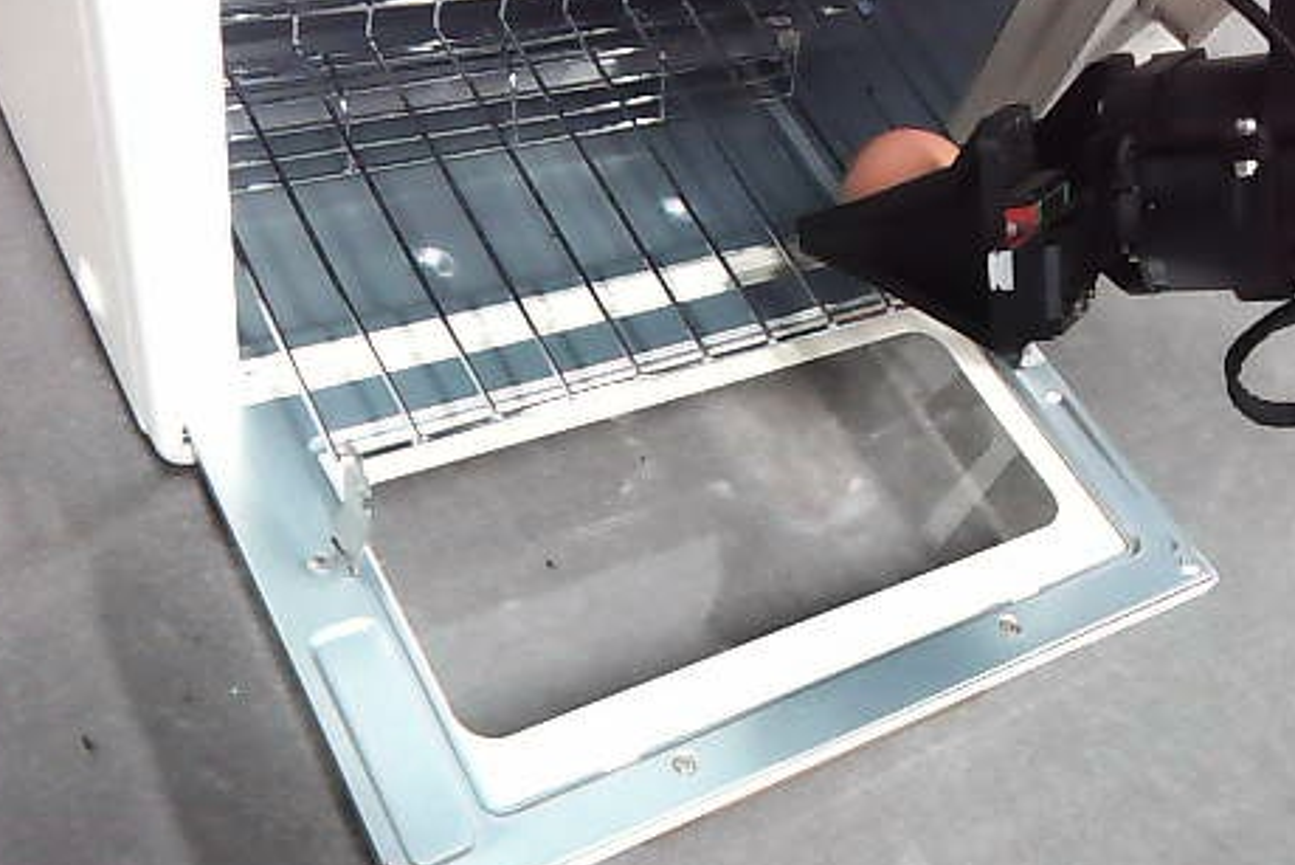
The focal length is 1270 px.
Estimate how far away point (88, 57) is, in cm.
26.4
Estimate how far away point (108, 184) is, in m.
0.292
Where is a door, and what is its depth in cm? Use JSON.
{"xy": [719, 671], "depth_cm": 36.6}
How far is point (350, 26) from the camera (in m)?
0.478
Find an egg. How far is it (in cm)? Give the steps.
Location: (902, 164)
Opposite edges: (846, 175), (947, 138)
Span in the image = √((947 − 846)² + (175 − 138)²) = 108 px
Actual span ≈ 3.6 cm
Depth = focal length × actual span / span in the image = 1270 × 3.6 / 108 = 42.3 cm
